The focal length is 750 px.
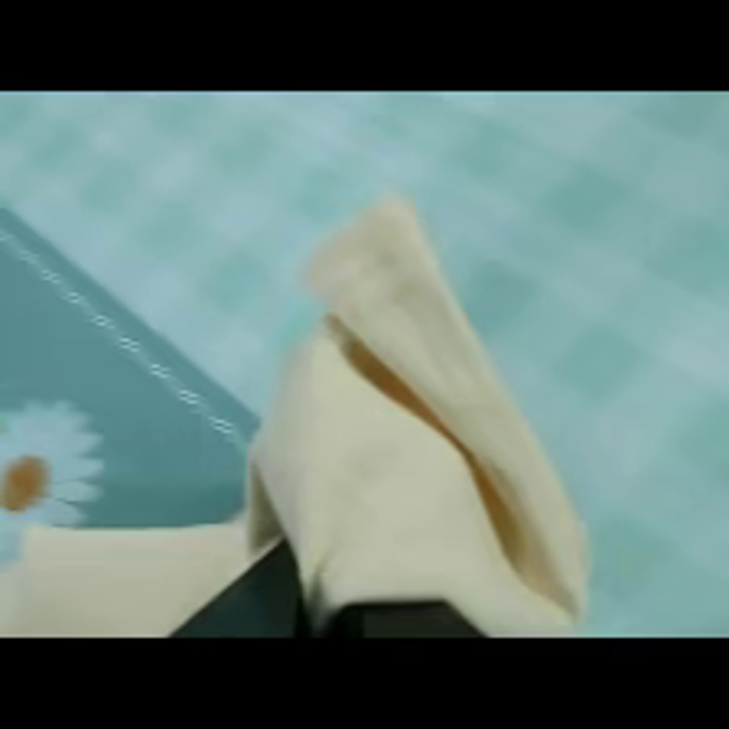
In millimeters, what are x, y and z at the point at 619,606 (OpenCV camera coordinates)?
(154, 102, 378)

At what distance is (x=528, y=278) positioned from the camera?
44.1 cm

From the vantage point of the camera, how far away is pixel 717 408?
384 millimetres

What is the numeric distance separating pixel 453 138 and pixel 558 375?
0.18 meters

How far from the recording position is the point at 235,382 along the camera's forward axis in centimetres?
49.1

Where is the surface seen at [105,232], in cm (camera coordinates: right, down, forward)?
(-15.9, -13.1, 56.5)

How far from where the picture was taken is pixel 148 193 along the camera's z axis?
56.1 cm

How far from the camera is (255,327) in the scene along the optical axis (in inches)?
19.57

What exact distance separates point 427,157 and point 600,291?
0.15 meters

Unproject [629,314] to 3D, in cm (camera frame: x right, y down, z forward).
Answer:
(17.4, -5.1, 41.4)

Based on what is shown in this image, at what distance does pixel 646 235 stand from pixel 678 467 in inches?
5.26

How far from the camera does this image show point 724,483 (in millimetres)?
375

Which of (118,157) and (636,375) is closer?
(636,375)

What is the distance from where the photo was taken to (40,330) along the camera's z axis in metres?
0.56

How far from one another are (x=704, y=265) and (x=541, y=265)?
8.5 cm

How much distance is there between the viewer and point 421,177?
1.604 feet

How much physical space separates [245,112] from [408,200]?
0.15 meters

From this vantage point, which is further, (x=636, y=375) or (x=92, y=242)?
(x=92, y=242)

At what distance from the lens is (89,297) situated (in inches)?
21.69

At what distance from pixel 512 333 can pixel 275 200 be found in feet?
0.64

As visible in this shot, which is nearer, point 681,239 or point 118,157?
point 681,239
